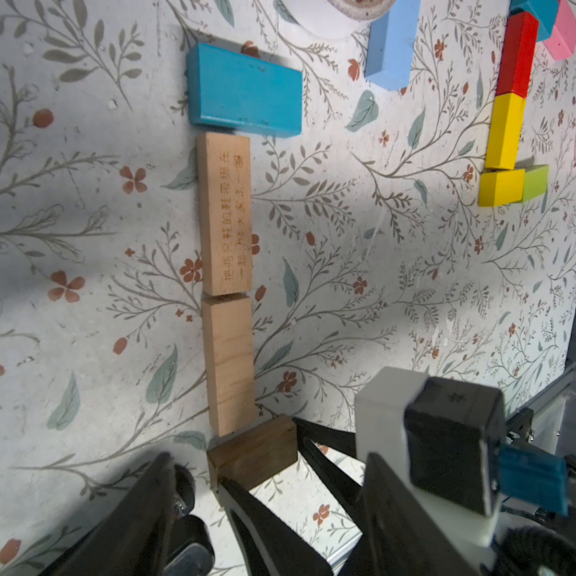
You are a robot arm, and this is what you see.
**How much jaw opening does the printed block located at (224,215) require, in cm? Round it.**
3

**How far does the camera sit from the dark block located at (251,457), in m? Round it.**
0.20

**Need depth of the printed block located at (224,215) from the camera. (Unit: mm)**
162

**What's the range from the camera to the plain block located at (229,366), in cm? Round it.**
18

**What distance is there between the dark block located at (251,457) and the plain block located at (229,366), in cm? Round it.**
6

